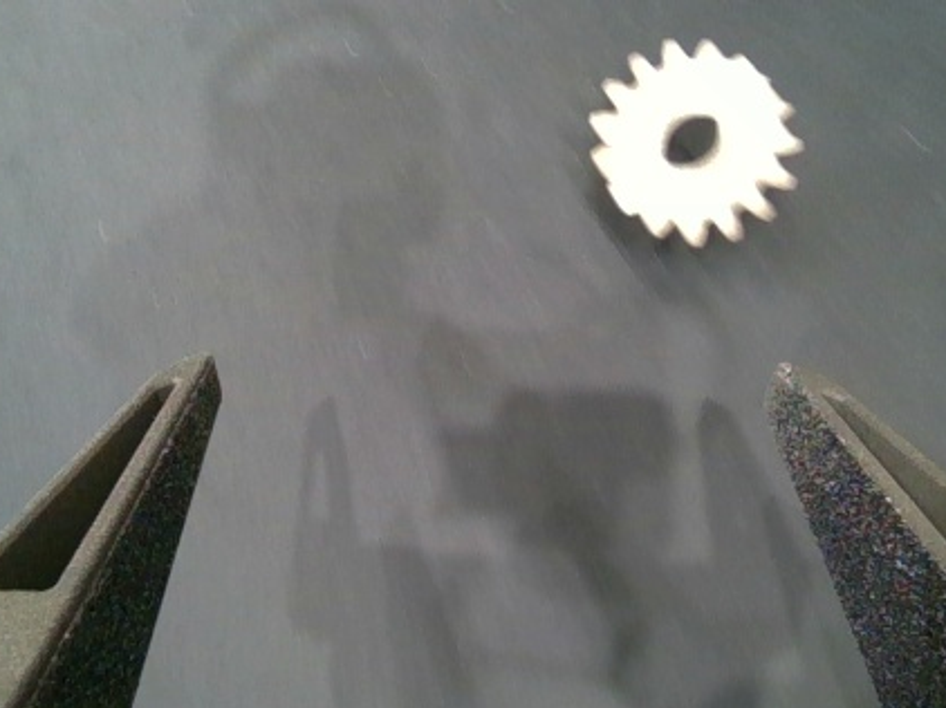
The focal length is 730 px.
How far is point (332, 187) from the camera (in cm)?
19.6
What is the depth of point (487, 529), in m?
0.193
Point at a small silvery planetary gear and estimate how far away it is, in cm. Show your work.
Pixel: (689, 182)
Opposite edges: (633, 83), (769, 219)
Size in the image = sqrt((769 - 633)^2 + (219 - 83)^2) = 192 px
Actual size ≈ 4.4 cm
Distance from the camera = focal length * actual size / size in the image = 730 * 4.4 / 192 = 16.7 cm
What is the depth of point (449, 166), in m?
0.193
